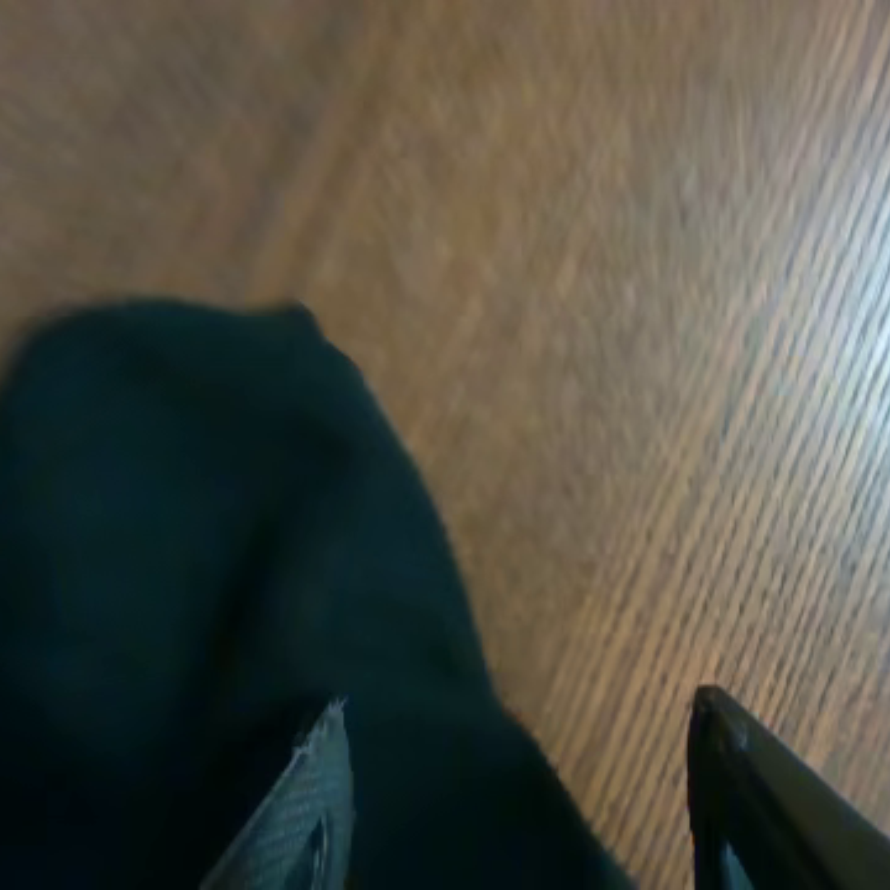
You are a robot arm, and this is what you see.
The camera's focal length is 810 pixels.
[request] Fingertips to the dark cloth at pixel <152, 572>, what's the distance in cm?
[reply] I estimate 6.9 centimeters.
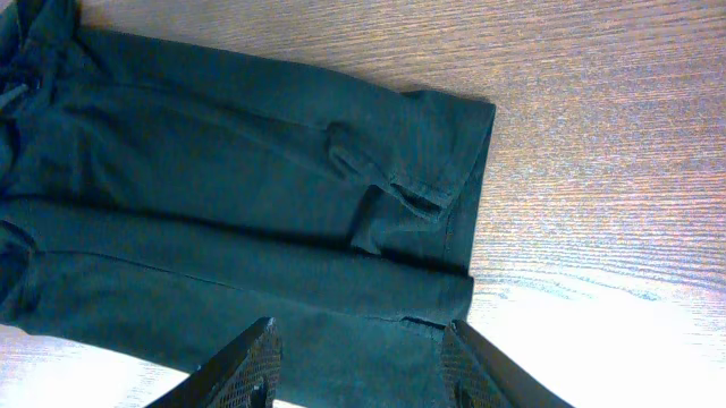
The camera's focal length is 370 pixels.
[request] Fingertips to the dark cloth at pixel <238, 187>, what's the distance in cm?
[reply] I estimate 24.7 centimeters.
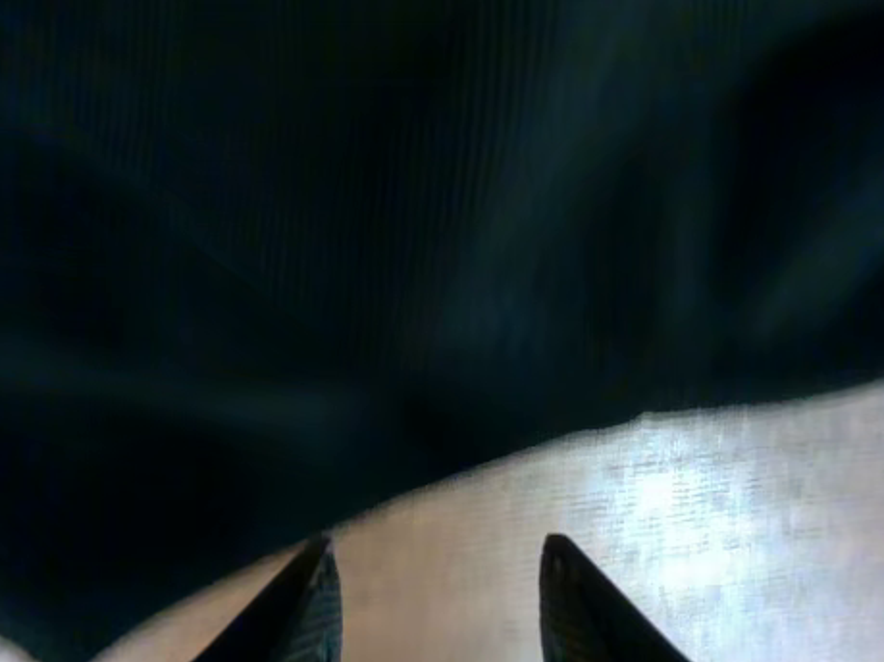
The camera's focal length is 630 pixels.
[request] Fingertips to the dark cloth at pixel <274, 251>, what's the distance in cm?
[reply] I estimate 5.7 centimeters.
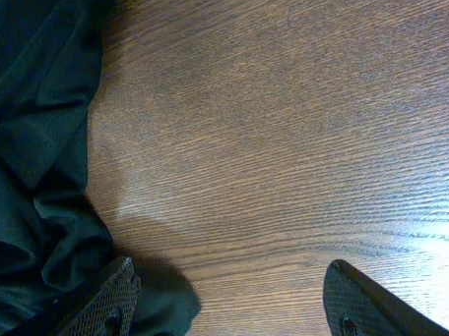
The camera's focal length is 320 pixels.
[request] Fingertips to the dark cloth at pixel <14, 239>, what's the distance in cm?
[reply] I estimate 22.8 centimeters.
